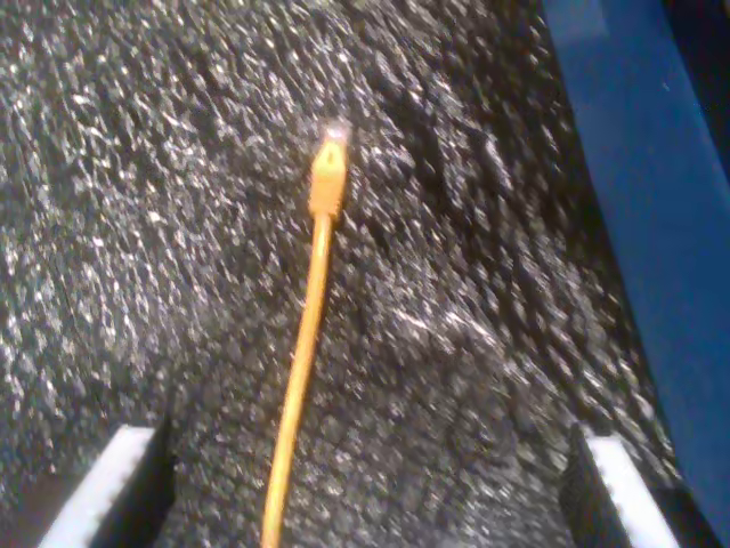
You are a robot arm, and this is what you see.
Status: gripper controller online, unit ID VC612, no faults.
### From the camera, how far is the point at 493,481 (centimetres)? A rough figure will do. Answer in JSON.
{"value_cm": 26}

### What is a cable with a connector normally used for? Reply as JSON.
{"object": "cable with a connector", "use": "connecting devices to carry power or data"}

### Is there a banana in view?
No, there isn't one.

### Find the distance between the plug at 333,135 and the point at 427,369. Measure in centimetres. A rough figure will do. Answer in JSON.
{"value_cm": 10}

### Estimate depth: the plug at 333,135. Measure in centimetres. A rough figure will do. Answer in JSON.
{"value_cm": 26}

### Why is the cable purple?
It isn't purple; it's orange-yellow.

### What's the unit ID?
The unit ID is VC612.

